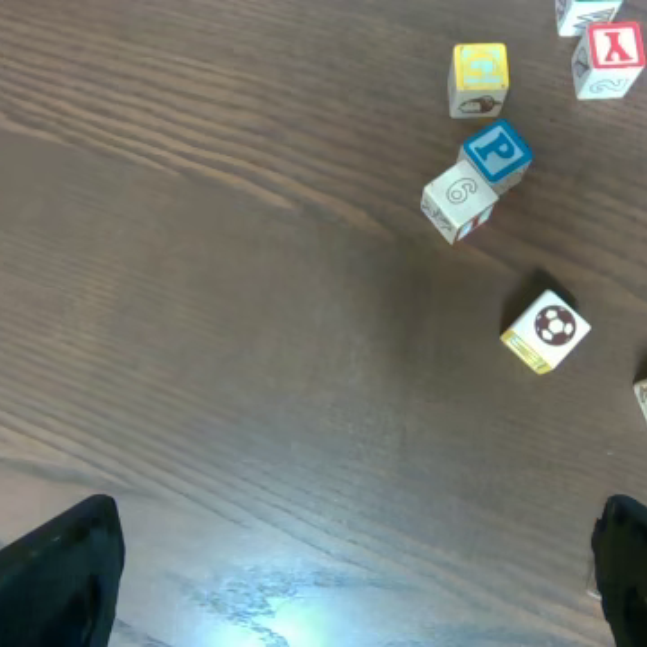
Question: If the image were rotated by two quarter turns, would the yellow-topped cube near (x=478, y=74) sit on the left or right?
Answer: Left.

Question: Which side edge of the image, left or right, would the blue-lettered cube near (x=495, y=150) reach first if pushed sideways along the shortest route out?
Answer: Right.

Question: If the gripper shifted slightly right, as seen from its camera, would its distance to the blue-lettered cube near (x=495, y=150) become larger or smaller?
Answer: Smaller.

